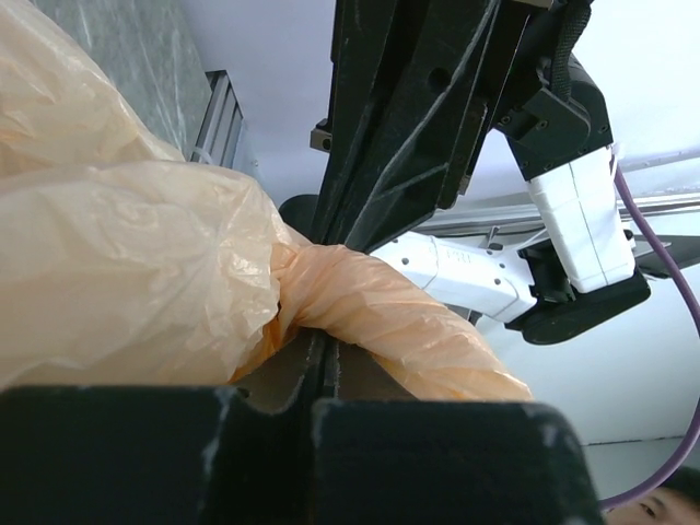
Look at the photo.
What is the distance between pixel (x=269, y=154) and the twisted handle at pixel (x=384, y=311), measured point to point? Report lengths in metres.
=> 0.595
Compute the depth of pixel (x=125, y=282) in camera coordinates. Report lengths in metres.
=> 0.097
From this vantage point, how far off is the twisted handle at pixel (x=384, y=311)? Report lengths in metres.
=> 0.110
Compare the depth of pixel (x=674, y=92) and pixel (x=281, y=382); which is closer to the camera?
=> pixel (x=281, y=382)
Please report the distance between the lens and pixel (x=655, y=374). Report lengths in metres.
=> 1.437
